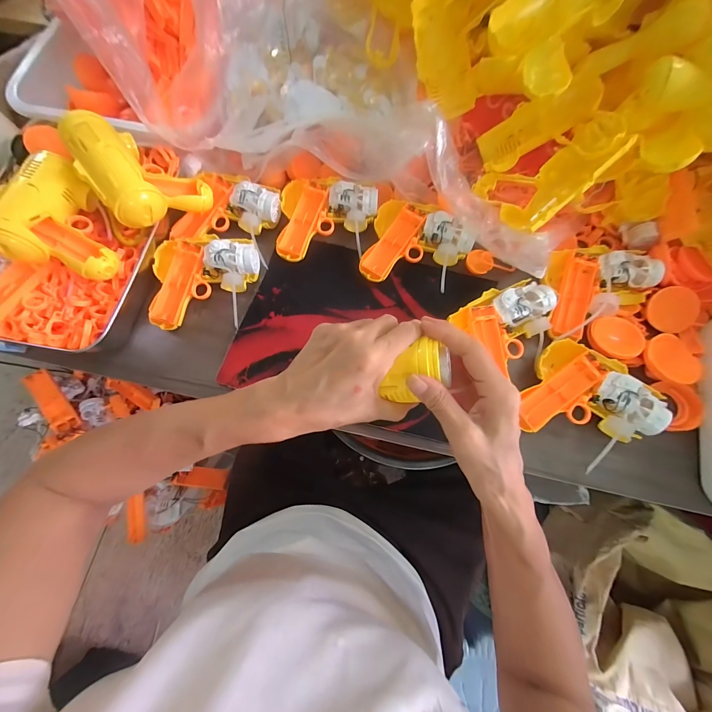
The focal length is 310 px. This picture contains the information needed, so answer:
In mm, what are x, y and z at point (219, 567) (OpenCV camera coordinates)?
(-154, 239, 350)

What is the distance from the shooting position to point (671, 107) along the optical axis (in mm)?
313

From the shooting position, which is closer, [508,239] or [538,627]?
[538,627]

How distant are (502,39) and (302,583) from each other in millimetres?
583

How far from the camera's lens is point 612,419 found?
0.34 m

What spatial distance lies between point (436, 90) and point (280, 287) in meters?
0.34

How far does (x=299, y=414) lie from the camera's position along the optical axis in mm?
232

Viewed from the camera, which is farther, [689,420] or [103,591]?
[103,591]

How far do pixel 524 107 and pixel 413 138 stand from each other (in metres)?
0.16

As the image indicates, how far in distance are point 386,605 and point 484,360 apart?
0.914 feet

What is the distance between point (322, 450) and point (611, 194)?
1.871ft

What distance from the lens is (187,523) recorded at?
3.301ft

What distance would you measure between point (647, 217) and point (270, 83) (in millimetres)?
522

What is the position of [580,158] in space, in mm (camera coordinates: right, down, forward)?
(247, -217, 340)

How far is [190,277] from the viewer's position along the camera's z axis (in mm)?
402

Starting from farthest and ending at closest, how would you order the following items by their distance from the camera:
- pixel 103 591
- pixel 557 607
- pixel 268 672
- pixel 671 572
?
pixel 103 591, pixel 671 572, pixel 557 607, pixel 268 672

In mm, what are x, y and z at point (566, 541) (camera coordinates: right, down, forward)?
(402, 355, 592)

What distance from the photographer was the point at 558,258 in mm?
406

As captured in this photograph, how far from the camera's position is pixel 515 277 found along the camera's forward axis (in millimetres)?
420

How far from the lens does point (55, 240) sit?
1.191ft

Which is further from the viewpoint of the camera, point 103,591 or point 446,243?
point 103,591

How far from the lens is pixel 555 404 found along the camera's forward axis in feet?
1.17

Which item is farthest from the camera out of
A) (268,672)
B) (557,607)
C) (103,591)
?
(103,591)
